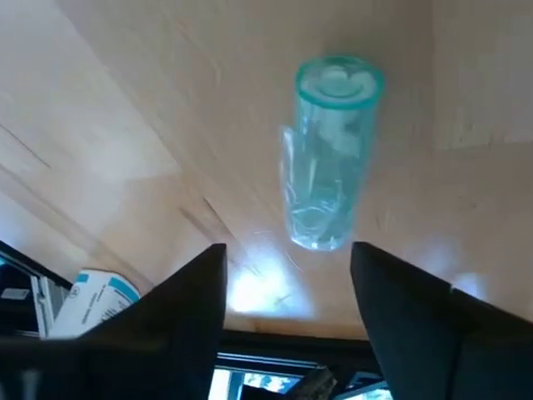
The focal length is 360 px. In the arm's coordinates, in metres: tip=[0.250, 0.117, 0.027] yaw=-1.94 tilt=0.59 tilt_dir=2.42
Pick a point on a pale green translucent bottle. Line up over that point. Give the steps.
Pale green translucent bottle: pixel (325, 145)
Spot straight below the gripper: (312, 188)
Error right in the image ≈ 0.002 m
Error up in the image ≈ 0.022 m
Image right, in the arm's axes = (cos(yaw), sin(yaw)) = (cos(-1.94), sin(-1.94)) = (-0.361, -0.933)
Image up, in the arm's axes = (-sin(yaw), cos(yaw)) = (0.933, -0.361)
Move = error right × image right + error up × image up = 0.002 × (-0.361, -0.933) + 0.022 × (0.933, -0.361) = (0.020, -0.010) m
New position = tip + move = (0.250, 0.117) + (0.020, -0.010) = (0.270, 0.107) m
Length of the move = √(0.020² + (-0.010)²) = 0.022 m
Lined up to begin with (within 0.02 m)? 0.022 ≥ 0.02, so no
